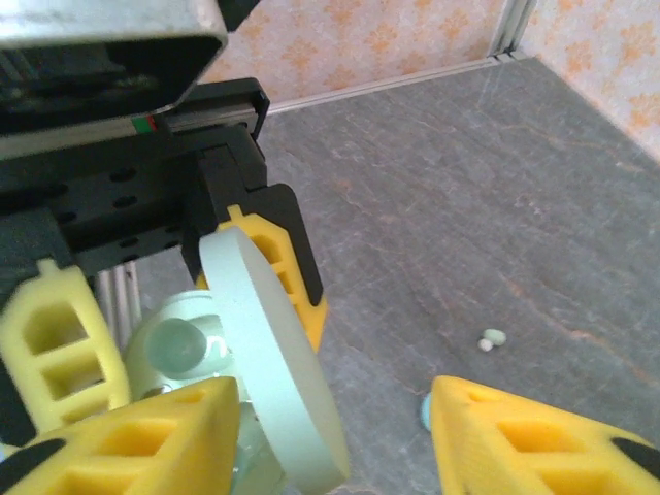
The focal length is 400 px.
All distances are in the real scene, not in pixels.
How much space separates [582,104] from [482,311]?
0.430 meters

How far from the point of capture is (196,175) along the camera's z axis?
11.4 centimetres

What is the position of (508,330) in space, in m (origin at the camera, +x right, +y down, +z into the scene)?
(0.182, 0.090, 0.417)

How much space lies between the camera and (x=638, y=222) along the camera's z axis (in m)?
0.501

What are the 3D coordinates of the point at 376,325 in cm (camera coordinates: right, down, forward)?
(4.4, 8.4, 41.9)

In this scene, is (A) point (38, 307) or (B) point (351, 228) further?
(B) point (351, 228)

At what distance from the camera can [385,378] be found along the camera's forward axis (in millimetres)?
388

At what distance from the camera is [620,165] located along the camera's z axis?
0.558 m

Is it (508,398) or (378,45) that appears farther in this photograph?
(378,45)

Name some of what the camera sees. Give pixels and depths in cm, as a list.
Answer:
- grey tabletop [464, 186]: 53.1 cm

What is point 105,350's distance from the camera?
9.1 cm

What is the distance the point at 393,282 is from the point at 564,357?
18.7 centimetres

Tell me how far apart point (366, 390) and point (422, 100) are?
1.493ft

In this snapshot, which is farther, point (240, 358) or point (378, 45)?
point (378, 45)

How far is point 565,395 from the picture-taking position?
38.1 centimetres

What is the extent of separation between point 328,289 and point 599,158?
0.437 metres

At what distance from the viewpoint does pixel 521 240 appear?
0.482 metres

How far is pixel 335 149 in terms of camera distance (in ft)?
1.858
